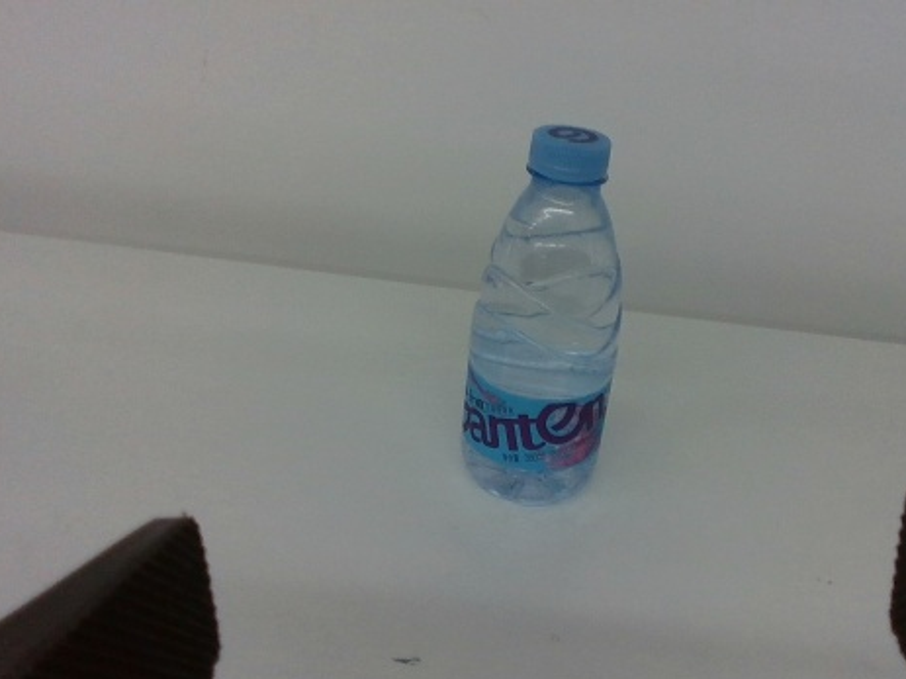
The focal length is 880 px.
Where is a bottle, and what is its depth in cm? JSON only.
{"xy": [546, 321], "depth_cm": 34.6}
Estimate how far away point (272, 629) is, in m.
0.328
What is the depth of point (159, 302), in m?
0.530
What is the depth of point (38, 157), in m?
0.618
